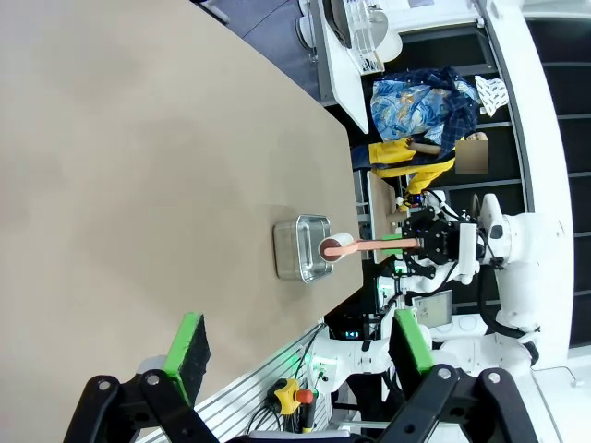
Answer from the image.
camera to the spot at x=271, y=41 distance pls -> ~98.2 inches
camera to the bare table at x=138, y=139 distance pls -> ~13.6 inches
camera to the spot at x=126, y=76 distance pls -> ~12.9 inches
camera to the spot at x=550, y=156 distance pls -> ~138.1 inches
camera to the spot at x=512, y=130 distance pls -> ~154.1 inches
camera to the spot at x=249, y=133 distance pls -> ~22.6 inches
